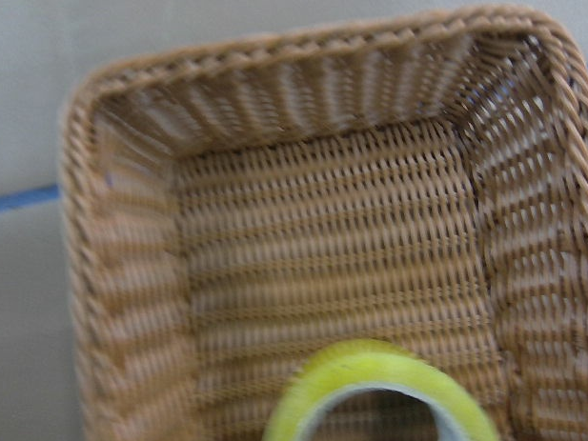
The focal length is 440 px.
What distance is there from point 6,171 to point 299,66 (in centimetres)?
19.2

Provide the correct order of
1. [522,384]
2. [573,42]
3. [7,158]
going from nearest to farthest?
1. [573,42]
2. [522,384]
3. [7,158]

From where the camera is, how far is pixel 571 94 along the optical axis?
200 millimetres

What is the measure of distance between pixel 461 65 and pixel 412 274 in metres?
0.114

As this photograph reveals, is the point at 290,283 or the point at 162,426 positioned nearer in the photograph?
the point at 162,426

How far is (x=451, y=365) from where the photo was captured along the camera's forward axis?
24.3cm

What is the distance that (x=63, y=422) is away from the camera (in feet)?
0.815

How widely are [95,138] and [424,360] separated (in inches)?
8.14

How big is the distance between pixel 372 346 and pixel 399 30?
0.525 feet

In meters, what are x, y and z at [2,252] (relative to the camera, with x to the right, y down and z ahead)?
(-0.172, 0.019, 0.261)

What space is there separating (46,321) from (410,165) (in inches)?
9.02

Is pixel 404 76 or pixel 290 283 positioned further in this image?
pixel 290 283

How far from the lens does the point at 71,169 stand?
205mm

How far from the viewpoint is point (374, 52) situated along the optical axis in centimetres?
21.1

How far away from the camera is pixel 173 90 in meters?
0.218

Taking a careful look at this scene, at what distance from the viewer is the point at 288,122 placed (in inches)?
9.74

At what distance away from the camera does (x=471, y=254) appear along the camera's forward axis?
0.251 metres

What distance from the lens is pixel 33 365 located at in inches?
9.92

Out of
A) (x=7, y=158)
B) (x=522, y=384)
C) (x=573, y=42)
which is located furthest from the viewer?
(x=7, y=158)

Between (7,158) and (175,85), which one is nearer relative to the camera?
(175,85)

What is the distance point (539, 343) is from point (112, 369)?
206 mm

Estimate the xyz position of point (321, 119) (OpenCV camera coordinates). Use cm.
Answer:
(1.5, -5.7, 24.9)

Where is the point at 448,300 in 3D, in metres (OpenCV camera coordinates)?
(0.087, 0.045, 0.249)
